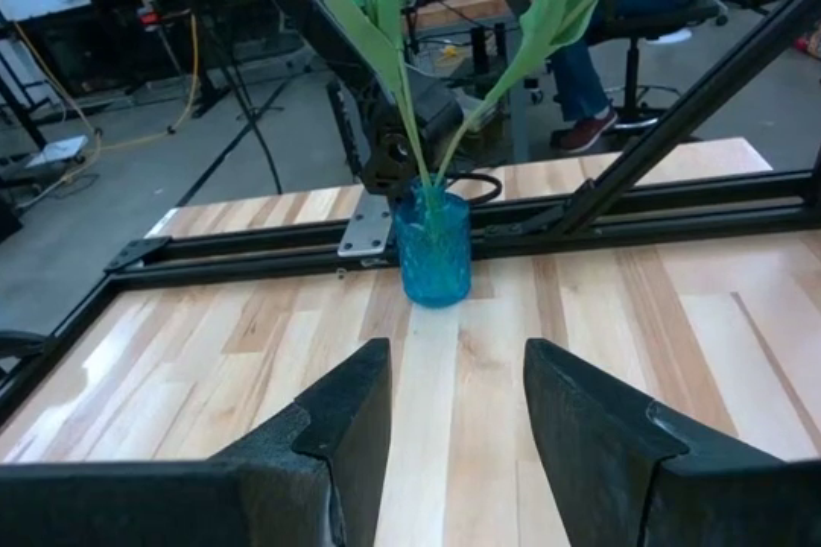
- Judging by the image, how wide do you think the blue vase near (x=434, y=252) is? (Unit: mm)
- roughly 63 mm
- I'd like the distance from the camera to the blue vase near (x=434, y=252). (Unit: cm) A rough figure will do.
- It's roughly 42 cm from the lens.
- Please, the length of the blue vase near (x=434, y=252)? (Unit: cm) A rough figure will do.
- Roughly 11 cm at its longest.
